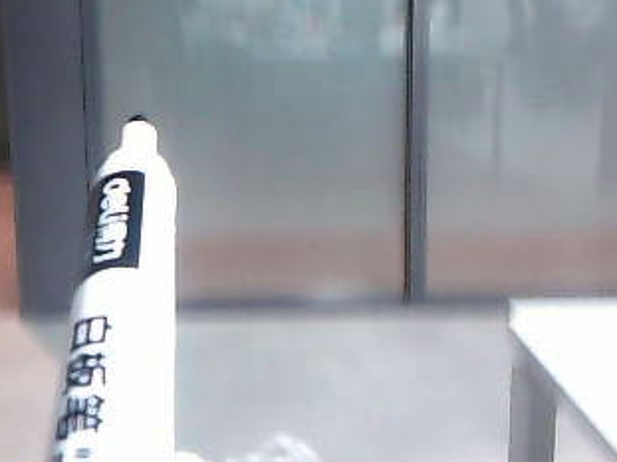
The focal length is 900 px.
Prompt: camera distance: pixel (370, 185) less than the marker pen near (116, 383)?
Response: no

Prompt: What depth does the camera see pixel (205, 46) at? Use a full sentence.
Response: The range from the camera to pixel (205, 46) is 2.75 m.

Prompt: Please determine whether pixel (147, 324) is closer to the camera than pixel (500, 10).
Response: yes

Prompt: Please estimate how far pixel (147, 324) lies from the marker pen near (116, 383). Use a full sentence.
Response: In the real scene, pixel (147, 324) and the marker pen near (116, 383) are separated by 0.01 m, point to point.

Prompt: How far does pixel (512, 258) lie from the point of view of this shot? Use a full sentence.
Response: Pixel (512, 258) lies at roughly 3.07 m from the camera.

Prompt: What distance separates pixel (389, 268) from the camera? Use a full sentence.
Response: The depth at pixel (389, 268) is 3.03 m.

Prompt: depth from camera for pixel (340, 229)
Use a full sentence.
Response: The estimated depth of pixel (340, 229) from the camera is 2.96 m.

